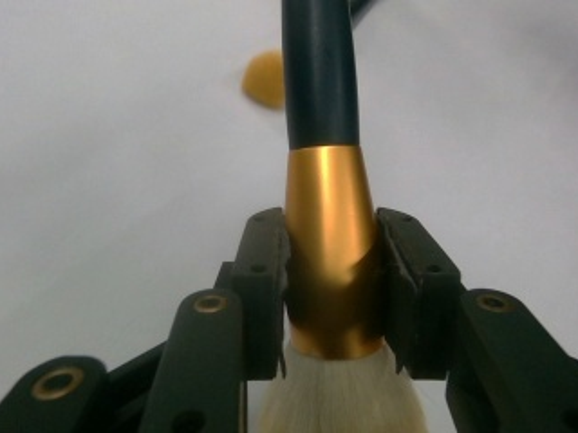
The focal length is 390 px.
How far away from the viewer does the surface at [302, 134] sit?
It's about 7.4 centimeters away.
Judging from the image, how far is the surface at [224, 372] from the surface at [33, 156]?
Approximately 17.7 centimeters.
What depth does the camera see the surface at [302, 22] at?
Its depth is about 7.2 centimeters.
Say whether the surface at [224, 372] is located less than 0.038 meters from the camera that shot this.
No.
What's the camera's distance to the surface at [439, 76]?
That's 28.3 centimeters.
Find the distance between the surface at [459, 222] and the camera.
The camera is 22.0 centimeters from the surface at [459, 222].
